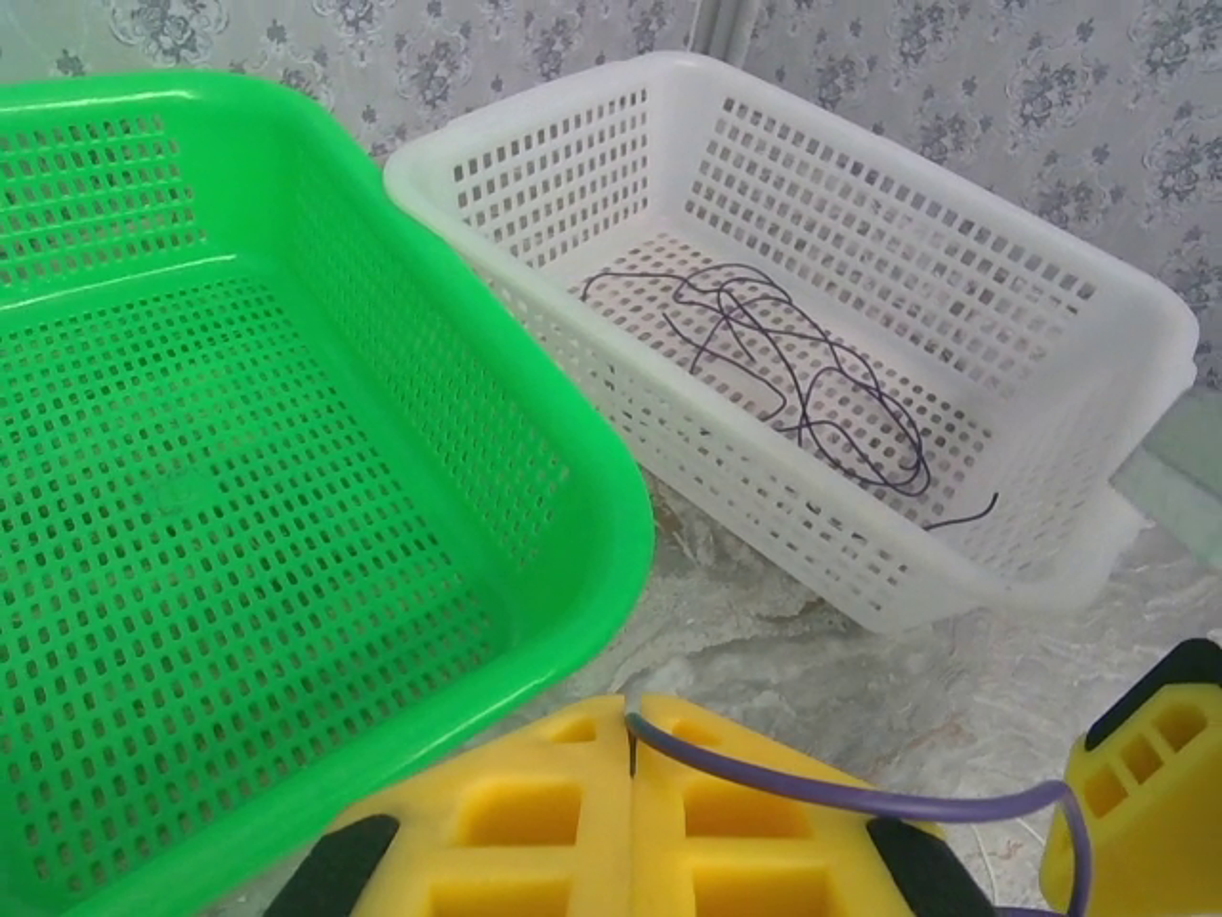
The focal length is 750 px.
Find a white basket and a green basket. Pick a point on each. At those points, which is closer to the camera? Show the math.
White basket: at (1033, 352), depth ≈ 43.3 cm
Green basket: at (319, 520), depth ≈ 33.3 cm
Comparison: 33.3 < 43.3
Closer: green basket
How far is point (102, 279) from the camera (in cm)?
39.7
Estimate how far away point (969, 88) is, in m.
0.604
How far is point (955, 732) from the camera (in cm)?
32.6
